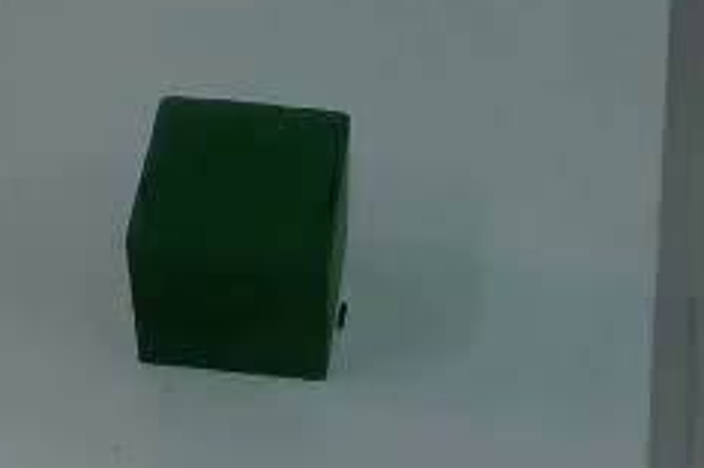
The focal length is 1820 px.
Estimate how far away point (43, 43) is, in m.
0.548
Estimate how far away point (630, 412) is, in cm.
46.2
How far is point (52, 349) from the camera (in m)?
0.473
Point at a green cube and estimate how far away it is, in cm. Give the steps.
Position in the image: (235, 241)
Edges: (223, 367), (249, 102)
Size in pixels = √((249 − 223)² + (367 − 102)²) = 266 px
Physical size ≈ 6.7 cm
Depth = focal length × physical size / size in pixels = 1820 × 6.7 / 266 = 45.8 cm
